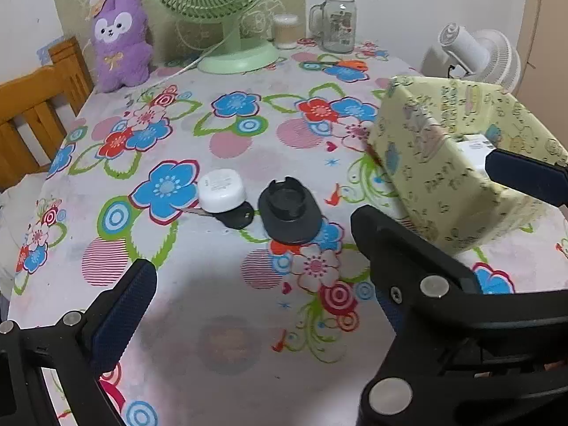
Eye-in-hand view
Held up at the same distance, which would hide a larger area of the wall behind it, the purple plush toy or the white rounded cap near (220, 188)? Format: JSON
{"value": "the purple plush toy"}

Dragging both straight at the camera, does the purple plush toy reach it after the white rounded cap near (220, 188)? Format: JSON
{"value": "yes"}

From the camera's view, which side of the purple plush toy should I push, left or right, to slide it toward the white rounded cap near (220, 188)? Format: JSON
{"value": "left"}

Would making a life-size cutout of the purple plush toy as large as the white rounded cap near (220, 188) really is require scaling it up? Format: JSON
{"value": "no"}

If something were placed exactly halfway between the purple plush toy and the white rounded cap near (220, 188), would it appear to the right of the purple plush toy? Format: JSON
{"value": "yes"}

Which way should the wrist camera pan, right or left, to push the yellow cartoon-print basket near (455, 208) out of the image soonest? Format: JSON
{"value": "left"}

